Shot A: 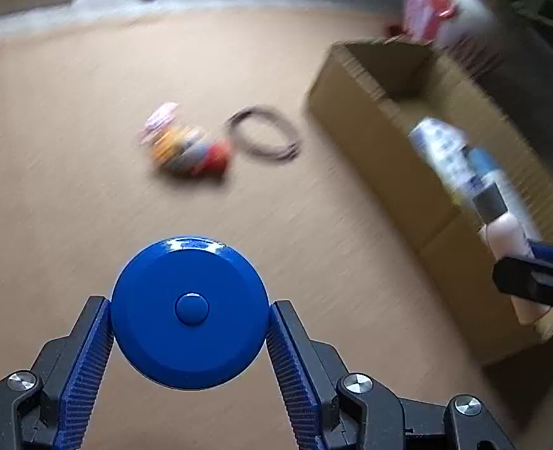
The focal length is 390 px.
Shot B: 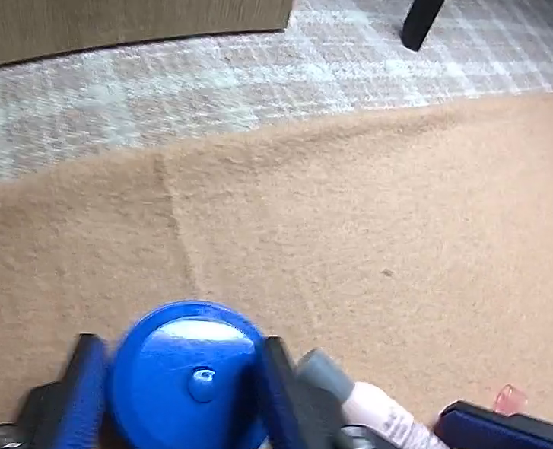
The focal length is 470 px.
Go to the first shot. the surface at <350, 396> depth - 8.0 cm.
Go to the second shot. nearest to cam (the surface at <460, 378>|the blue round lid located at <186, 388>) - The blue round lid located at <186, 388>.
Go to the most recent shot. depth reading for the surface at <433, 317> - 16.8 cm.
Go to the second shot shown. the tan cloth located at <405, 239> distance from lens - 17.9 cm.
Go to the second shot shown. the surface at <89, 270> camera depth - 13.6 cm.
